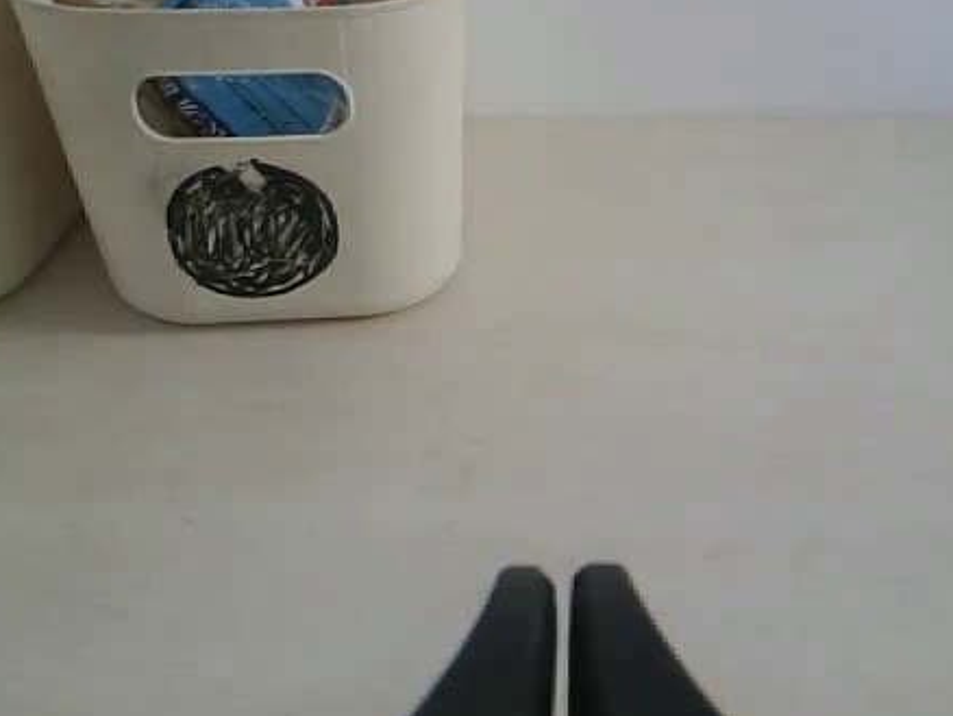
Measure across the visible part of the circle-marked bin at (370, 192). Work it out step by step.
Real size ~ 15.7 cm
Opposite edges: (48, 99), (462, 99)
Apparent size = 462 - 48 = 414 px
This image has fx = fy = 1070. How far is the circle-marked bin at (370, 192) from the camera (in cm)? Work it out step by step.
Depth = focal length * real size / apparent size = 1070 * 15.7 / 414 = 40.6 cm
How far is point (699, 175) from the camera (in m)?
0.606
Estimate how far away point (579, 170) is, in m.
0.606
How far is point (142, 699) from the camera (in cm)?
31.4
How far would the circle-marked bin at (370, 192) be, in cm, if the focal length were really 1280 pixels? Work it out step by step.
Depth = focal length * real size / apparent size = 1280 * 15.7 / 414 = 48.5 cm
